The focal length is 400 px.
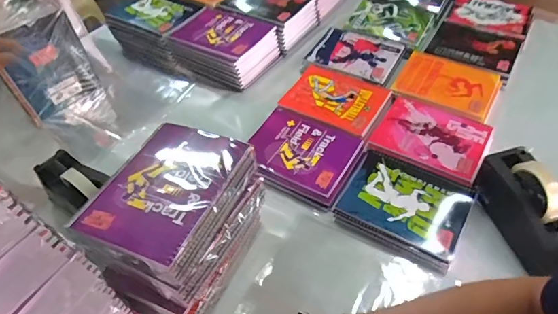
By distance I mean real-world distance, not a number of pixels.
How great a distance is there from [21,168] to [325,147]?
67.5 centimetres

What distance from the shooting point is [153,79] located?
0.933m

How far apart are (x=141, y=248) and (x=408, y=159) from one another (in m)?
0.447

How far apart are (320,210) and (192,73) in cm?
45.1

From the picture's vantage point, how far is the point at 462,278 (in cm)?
54.7

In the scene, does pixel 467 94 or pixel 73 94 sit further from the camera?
pixel 73 94

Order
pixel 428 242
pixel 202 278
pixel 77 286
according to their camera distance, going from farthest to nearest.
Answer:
pixel 428 242 > pixel 202 278 > pixel 77 286

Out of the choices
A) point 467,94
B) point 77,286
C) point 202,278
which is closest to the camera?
point 77,286

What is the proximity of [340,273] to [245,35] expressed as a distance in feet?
1.742

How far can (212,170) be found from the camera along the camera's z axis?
52.0 centimetres

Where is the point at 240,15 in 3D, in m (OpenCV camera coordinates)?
(-0.081, -0.307, 0.879)

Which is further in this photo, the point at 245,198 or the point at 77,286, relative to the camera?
the point at 245,198

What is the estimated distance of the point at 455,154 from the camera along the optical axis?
0.669m

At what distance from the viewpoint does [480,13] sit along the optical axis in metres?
0.927

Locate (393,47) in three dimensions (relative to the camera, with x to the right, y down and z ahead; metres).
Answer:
(0.254, -0.241, 0.860)

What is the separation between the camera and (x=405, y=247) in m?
0.579

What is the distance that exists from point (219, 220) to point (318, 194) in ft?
0.645

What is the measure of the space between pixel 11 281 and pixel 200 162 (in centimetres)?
23.2

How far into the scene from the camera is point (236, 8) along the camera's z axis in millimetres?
913

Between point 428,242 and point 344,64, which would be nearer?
point 428,242

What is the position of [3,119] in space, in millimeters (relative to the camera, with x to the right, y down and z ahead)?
(-584, -80, 913)

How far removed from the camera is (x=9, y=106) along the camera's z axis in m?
0.917

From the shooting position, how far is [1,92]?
2.964 ft
